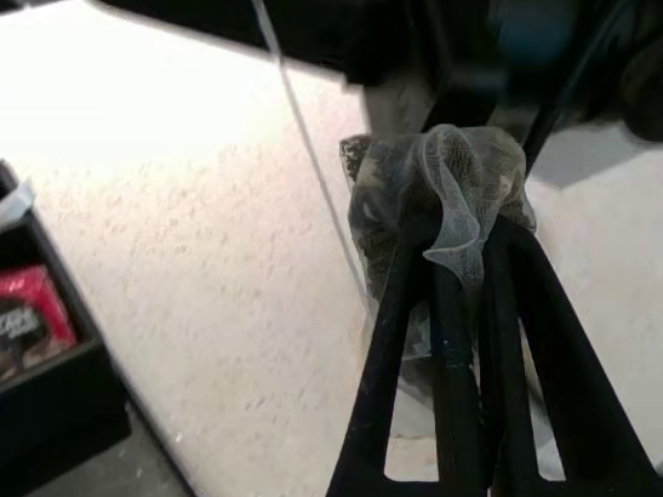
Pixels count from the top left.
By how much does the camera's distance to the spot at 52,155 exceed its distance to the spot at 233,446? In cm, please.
13.9 cm
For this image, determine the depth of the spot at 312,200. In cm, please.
56.2 cm
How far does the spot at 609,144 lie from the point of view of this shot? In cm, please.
61.1 cm
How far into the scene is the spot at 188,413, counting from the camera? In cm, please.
45.4 cm
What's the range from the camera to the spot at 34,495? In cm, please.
41.4 cm
